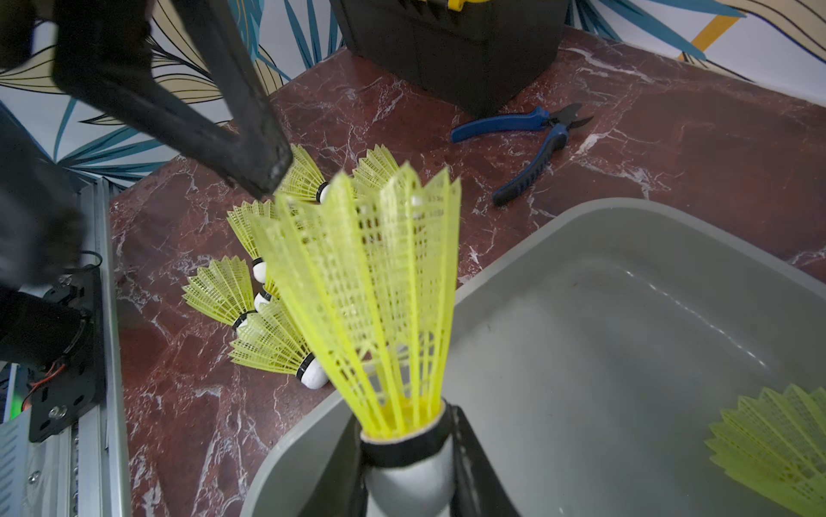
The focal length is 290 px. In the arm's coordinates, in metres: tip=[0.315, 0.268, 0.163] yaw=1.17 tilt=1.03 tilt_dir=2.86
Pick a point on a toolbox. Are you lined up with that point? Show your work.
Toolbox: pixel (474, 49)
Where the gripper would land if it went straight down: (408, 420)
Offset right in the image ≈ 0.056 m
Offset up in the image ≈ 0.316 m
Image right, in the arm's axes = (cos(yaw), sin(yaw)) = (cos(1.17), sin(1.17)) = (0.390, 0.921)
Image up, in the arm's axes = (-sin(yaw), cos(yaw)) = (-0.921, 0.390)
Move = offset right × image right + offset up × image up = 0.056 × (0.390, 0.921) + 0.316 × (-0.921, 0.390) = (-0.269, 0.175) m
New position = tip + move = (0.315, 0.268) + (-0.269, 0.175) = (0.046, 0.443) m
Length of the move = √((-0.269)² + 0.175²) = 0.321 m
Lined up (within 0.02 m)? 0.321 ≥ 0.02, so no
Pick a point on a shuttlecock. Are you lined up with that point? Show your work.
Shuttlecock: pixel (219, 289)
Where the gripper would land if it went straight down: (408, 420)
Offset right in the image ≈ -0.206 m
Offset up in the image ≈ 0.112 m
Image right, in the arm's axes = (cos(yaw), sin(yaw)) = (cos(1.17), sin(1.17)) = (0.390, 0.921)
Image up, in the arm's axes = (-sin(yaw), cos(yaw)) = (-0.921, 0.390)
Move = offset right × image right + offset up × image up = -0.206 × (0.390, 0.921) + 0.112 × (-0.921, 0.390) = (-0.183, -0.146) m
New position = tip + move = (0.315, 0.268) + (-0.183, -0.146) = (0.132, 0.122) m
Length of the move = √((-0.183)² + (-0.146)²) = 0.234 m
Lined up (within 0.02 m)? 0.234 ≥ 0.02, so no
